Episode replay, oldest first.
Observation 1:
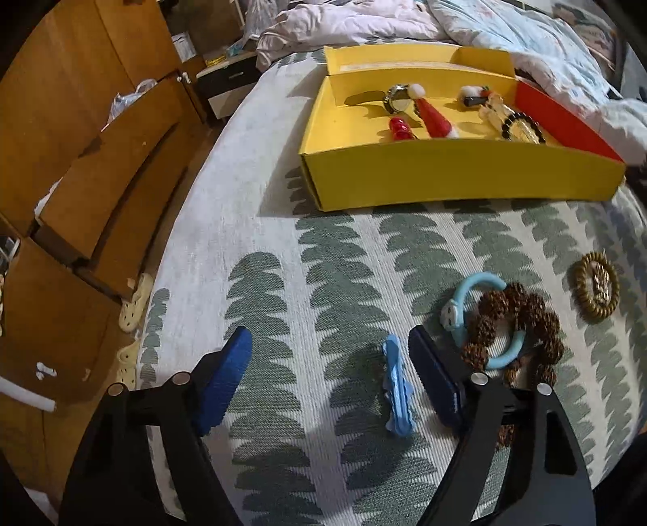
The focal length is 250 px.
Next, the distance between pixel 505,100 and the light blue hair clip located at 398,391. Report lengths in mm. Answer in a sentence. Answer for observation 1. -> A straight line from pixel 505,100 to the light blue hair clip located at 398,391 would be 452 mm long.
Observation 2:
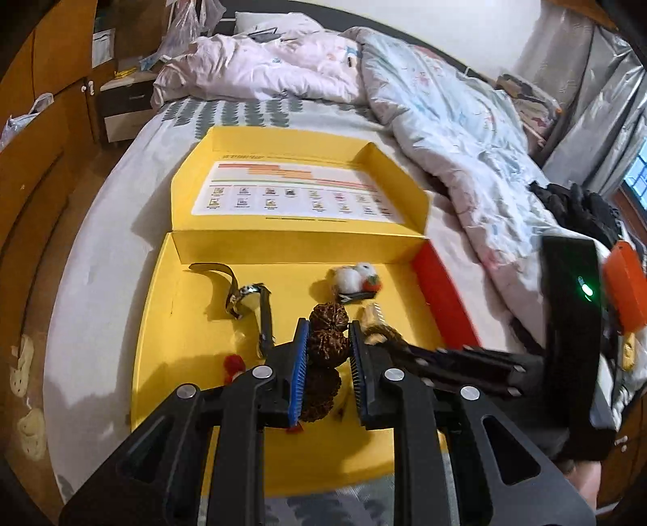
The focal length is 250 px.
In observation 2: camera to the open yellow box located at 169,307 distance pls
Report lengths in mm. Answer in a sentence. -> The estimated depth of the open yellow box located at 169,307 from the camera is 227 mm.
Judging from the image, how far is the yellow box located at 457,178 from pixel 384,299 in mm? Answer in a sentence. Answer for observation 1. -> Between the yellow box located at 457,178 and pixel 384,299, the distance is 103 mm.
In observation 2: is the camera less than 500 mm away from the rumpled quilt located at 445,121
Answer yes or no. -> no
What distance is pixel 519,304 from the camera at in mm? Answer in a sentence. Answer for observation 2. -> Along the camera's viewing axis, pixel 519,304 is 330 mm out.
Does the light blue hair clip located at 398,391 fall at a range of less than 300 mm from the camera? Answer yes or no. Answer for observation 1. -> yes
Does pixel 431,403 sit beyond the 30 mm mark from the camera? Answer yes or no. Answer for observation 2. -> yes
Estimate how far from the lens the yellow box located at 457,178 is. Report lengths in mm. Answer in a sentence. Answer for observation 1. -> Along the camera's viewing axis, the yellow box located at 457,178 is 156 mm out.
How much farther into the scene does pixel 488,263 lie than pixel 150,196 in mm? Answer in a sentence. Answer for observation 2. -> The additional distance from the camera to pixel 488,263, beyond pixel 150,196, is 75 mm.
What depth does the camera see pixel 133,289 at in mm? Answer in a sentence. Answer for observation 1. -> Looking through the camera, pixel 133,289 is about 697 mm away.
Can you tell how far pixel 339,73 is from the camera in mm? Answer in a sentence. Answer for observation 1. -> Pixel 339,73 is at a depth of 292 mm.
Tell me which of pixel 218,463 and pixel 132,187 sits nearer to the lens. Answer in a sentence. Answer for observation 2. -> Comparing pixel 218,463 with pixel 132,187, the nearer to the camera is pixel 218,463.
